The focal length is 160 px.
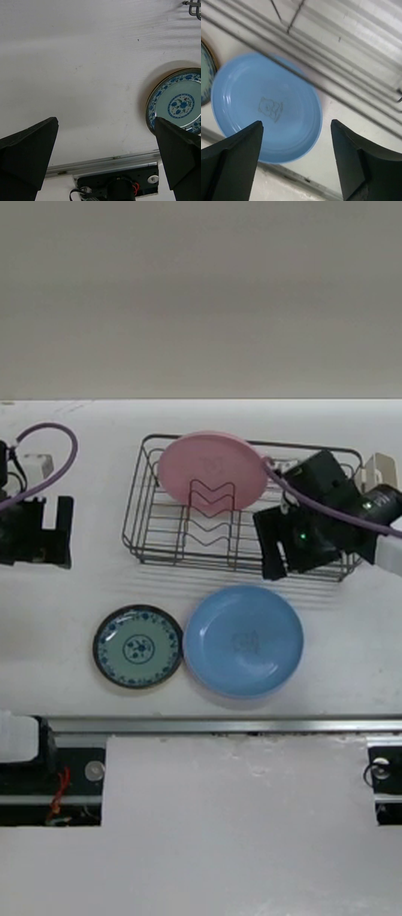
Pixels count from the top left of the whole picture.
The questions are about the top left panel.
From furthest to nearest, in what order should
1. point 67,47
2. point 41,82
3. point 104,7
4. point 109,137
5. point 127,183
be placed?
point 127,183 > point 109,137 > point 41,82 > point 67,47 > point 104,7

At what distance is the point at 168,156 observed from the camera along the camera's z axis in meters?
0.11

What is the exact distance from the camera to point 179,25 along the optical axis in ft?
0.82

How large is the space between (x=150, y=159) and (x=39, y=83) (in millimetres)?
292

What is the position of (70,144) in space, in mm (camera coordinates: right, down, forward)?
(-63, 93, 347)

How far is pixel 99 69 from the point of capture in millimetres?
278

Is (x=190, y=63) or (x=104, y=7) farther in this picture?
(x=190, y=63)

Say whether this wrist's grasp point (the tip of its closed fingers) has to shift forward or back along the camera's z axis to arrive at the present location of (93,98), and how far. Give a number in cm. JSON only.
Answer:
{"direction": "forward", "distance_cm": 15.2}

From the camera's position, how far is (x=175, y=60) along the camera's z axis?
275 mm

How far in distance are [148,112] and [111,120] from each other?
0.243ft

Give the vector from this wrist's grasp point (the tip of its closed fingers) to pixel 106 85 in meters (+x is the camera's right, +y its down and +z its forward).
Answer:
(0.008, -0.044, 0.143)

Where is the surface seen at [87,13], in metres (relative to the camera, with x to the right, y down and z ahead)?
(-0.019, -0.127, 0.241)

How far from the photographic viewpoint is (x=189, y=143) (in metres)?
0.08

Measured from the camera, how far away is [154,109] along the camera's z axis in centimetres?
30.3

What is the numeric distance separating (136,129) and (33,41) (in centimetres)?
24.5

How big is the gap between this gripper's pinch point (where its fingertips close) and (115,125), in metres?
0.19

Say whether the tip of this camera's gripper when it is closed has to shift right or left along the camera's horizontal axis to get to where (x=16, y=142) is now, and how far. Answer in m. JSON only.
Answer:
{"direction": "left", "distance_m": 0.050}

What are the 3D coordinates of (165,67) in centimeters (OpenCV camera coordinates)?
(11.3, -5.8, 27.9)

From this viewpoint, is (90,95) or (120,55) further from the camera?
(90,95)

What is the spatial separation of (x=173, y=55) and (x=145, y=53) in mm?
49

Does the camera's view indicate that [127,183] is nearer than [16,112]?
No

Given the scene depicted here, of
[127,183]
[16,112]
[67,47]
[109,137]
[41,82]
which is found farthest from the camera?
[127,183]

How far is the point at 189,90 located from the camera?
0.29 meters

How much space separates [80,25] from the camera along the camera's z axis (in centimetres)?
24.8

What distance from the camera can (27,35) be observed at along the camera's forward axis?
25.3cm

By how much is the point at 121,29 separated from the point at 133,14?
0.03 meters

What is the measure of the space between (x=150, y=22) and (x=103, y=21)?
7.3 centimetres
